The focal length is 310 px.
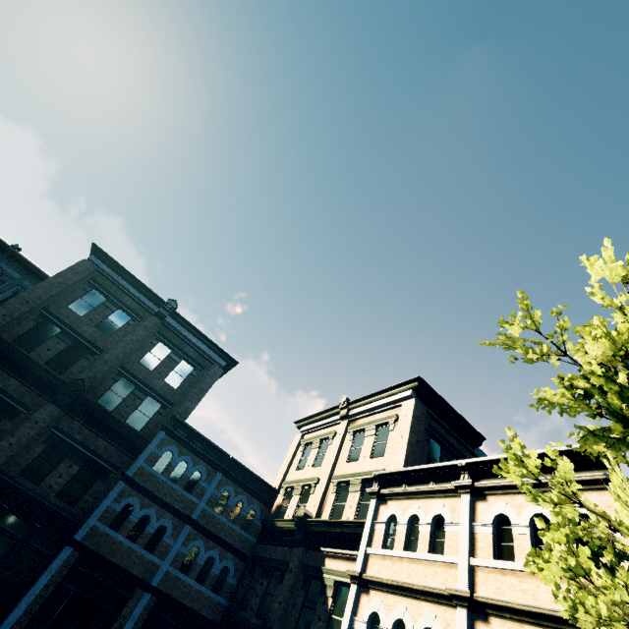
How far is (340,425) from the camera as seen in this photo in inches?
776

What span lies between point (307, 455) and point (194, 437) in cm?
733

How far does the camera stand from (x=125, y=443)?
16.7 metres

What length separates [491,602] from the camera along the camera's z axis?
7453 mm

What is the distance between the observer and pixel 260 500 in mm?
18766

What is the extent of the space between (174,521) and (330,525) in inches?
321

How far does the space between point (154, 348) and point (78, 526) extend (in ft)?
30.7

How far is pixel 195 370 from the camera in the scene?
810 inches

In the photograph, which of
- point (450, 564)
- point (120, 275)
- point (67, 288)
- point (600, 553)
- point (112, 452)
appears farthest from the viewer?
point (120, 275)

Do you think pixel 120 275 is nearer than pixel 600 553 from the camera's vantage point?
No

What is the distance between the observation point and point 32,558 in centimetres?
1310

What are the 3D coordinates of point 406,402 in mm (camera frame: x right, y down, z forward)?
(4753, 4549, 16266)

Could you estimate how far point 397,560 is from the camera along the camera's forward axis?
10172mm

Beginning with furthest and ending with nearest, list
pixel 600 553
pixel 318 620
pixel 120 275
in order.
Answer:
pixel 120 275
pixel 318 620
pixel 600 553

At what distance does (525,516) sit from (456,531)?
6.75 ft

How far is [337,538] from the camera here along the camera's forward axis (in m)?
13.6

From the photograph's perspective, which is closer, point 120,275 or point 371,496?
point 371,496

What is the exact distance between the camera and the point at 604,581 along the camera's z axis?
14.1 feet

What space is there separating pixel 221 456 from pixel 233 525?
360cm

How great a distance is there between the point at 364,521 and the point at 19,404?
54.2 feet

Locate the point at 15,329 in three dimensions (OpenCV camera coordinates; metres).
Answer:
(-15.24, 0.78, 16.02)

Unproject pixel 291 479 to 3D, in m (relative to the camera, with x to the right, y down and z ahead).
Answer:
(-1.47, 10.47, 20.00)

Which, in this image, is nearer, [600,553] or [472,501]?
[600,553]
